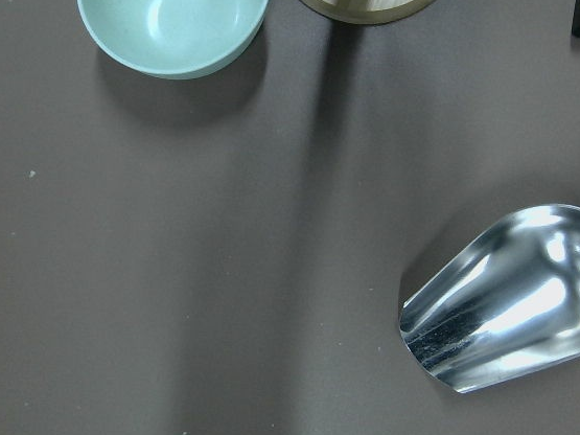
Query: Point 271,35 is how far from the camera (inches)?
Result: In camera coordinates, point 271,35 has a depth of 14.5 in.
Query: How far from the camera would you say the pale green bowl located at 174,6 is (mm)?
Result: Relative to the camera, the pale green bowl located at 174,6 sits at a depth of 365 mm.
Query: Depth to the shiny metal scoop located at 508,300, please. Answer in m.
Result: The shiny metal scoop located at 508,300 has a depth from the camera of 0.325 m.
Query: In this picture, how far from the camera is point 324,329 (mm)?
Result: From the viewpoint of this photo, point 324,329 is 350 mm away.
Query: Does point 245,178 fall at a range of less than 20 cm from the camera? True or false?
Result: False.
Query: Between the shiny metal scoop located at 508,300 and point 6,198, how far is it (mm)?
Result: Straight-line distance, point 6,198 to the shiny metal scoop located at 508,300: 375 mm.
